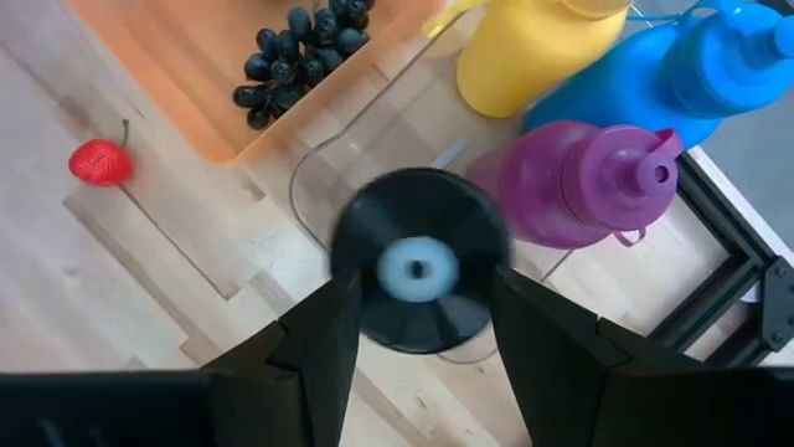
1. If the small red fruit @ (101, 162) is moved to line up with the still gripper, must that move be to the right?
Yes.
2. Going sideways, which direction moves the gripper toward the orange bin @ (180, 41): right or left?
Left.
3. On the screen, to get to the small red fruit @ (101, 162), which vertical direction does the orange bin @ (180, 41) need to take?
Down.
